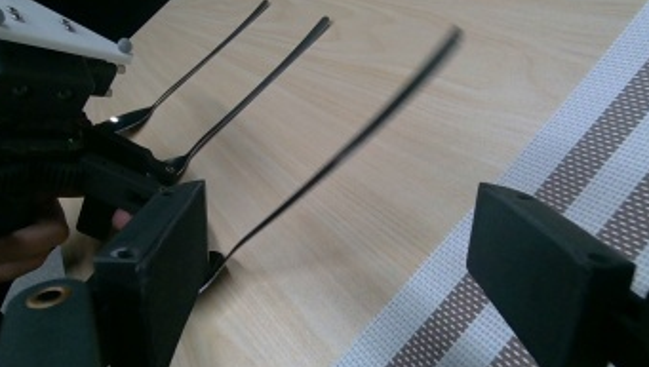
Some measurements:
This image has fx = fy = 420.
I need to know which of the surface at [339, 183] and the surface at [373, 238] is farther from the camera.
surface at [339, 183]
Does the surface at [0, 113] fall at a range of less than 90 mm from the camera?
no
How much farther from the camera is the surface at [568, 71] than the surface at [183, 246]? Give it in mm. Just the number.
89
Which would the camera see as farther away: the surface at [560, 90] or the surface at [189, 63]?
surface at [189, 63]
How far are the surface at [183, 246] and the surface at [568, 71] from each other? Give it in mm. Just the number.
165
